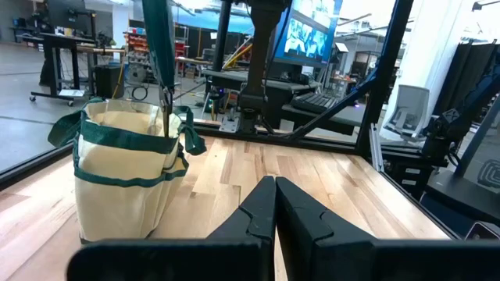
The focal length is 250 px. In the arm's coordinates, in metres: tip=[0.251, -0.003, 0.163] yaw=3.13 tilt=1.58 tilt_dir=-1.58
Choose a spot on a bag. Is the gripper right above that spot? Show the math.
Bag: pixel (128, 176)
Going straight down, the gripper lands: below the picture
Offset right in the picture ≈ -0.144 m
Offset up in the picture ≈ 0.171 m
Picture right, in the arm's axes = (cos(yaw), sin(yaw)) = (cos(3.13), sin(3.13)) = (-1.000, 0.012)
Picture up, in the arm's axes = (-sin(yaw), cos(yaw)) = (-0.012, -1.000)
Move = offset right * picture right + offset up * picture up = -0.144 * (-1.000, 0.012) + 0.171 * (-0.012, -1.000) = (0.142, -0.173) m
New position = tip + move = (0.251, -0.003) + (0.142, -0.173) = (0.393, -0.176) m
Length of the move = sqrt(0.142^2 + (-0.173)^2) = 0.224 m
Lined up (within 0.02 m)? 0.224 >= 0.02, so no
